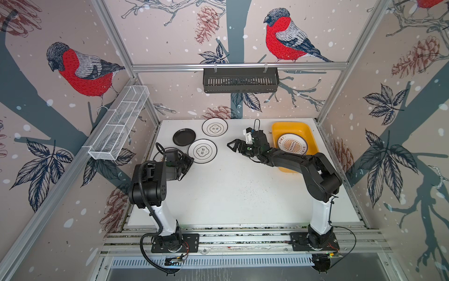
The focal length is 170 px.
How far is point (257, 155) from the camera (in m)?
0.768
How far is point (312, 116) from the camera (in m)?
1.239
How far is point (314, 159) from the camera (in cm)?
56.7
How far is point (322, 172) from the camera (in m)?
0.573
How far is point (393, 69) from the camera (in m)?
0.678
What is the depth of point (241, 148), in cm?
83.8
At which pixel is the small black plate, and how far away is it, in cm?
(184, 137), 112.7 cm
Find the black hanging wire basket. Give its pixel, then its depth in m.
(256, 82), 1.066 m
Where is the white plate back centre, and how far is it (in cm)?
(212, 127), 118.4 cm
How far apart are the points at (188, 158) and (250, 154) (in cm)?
32.6
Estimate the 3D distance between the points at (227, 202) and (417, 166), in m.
0.761
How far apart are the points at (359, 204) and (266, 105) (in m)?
0.773
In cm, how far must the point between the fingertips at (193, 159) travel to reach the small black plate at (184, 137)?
19.2
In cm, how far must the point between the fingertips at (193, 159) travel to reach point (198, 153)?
5.2
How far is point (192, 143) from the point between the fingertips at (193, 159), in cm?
10.5
